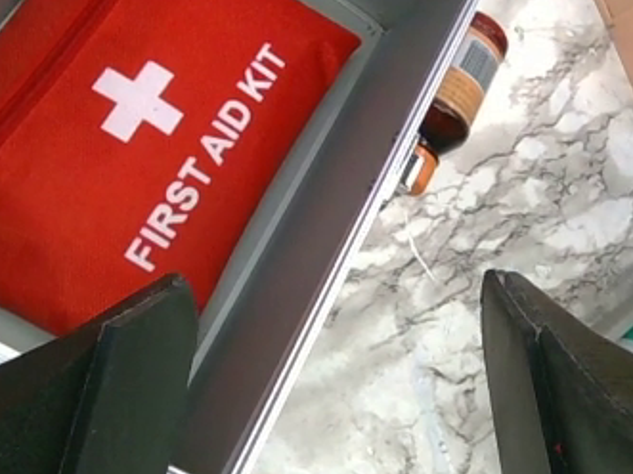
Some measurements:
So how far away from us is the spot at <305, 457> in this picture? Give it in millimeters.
352 millimeters

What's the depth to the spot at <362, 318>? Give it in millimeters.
373 millimeters

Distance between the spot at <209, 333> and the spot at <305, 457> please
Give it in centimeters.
7.4 centimeters

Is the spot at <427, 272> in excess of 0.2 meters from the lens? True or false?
true

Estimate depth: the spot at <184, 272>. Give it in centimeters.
31.1 centimeters

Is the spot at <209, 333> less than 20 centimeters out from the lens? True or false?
false

